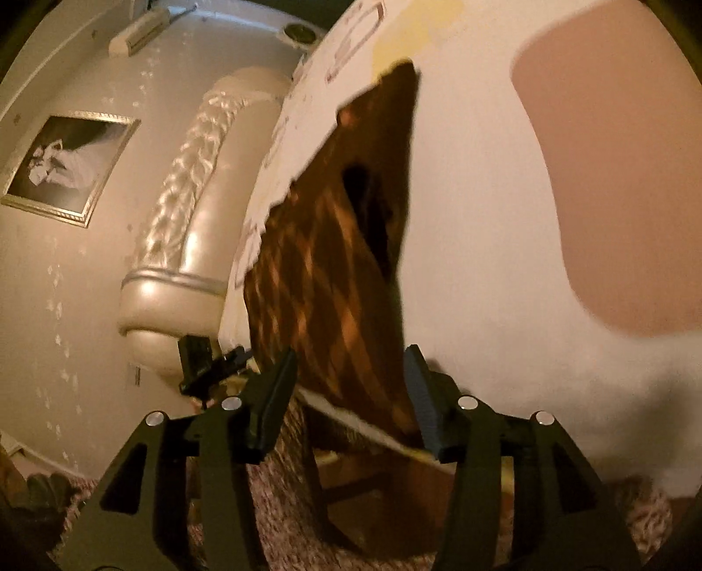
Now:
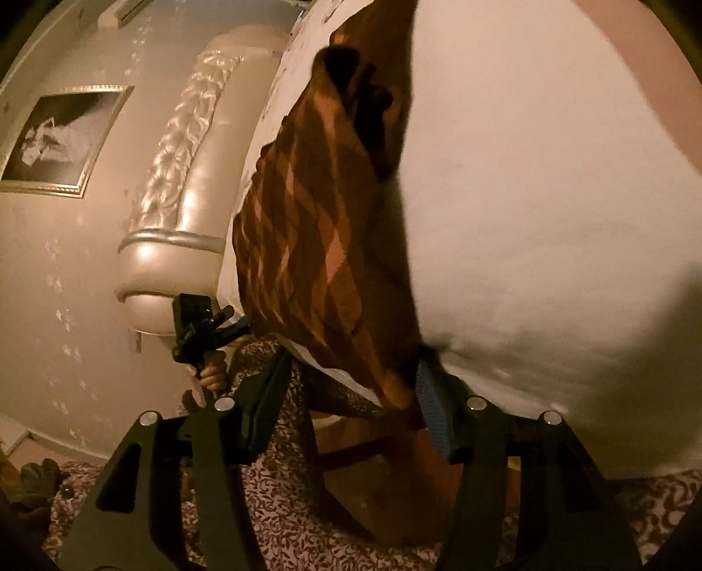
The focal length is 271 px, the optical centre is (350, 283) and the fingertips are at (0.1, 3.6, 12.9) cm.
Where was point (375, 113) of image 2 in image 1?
[380, 223]
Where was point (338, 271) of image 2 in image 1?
[353, 342]
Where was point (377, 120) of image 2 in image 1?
[383, 232]
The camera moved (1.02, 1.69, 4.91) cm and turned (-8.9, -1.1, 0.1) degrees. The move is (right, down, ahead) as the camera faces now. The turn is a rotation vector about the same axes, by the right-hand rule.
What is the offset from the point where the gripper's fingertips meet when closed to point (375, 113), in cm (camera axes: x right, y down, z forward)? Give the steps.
In image 1: (380, 223)
Lens distortion: too large to triangulate
Estimated depth: about 10.9 cm
Right of the camera: about 1.2 cm
Down from the camera: about -8.0 cm
From the fingertips = (right, down, depth) - fingertips = (1.2, -8.0, 10.9) - (0.1, 3.6, 12.9) = (1.1, -11.6, -2.0) cm
Between the fingers? no
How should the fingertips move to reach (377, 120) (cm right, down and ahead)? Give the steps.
In image 1: (383, 232)
Lens distortion: too large to triangulate
Estimated depth: about 10.9 cm
Right of the camera: about 1.3 cm
Down from the camera: about -7.6 cm
From the fingertips = (right, down, depth) - fingertips = (1.3, -7.6, 10.9) - (0.1, 3.6, 12.9) = (1.2, -11.2, -2.0) cm
Between the fingers? no
